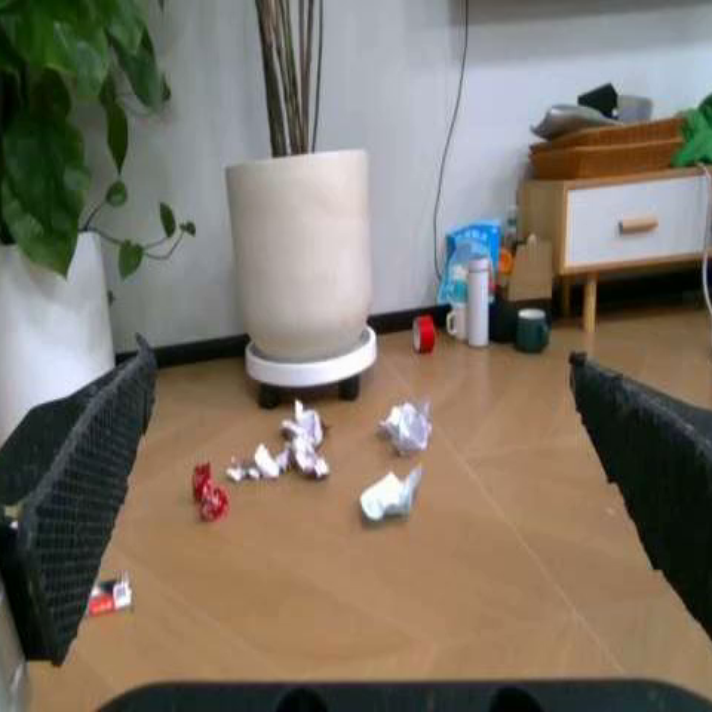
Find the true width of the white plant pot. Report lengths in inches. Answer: about 13.9 inches
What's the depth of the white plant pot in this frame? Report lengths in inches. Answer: about 47.1 inches
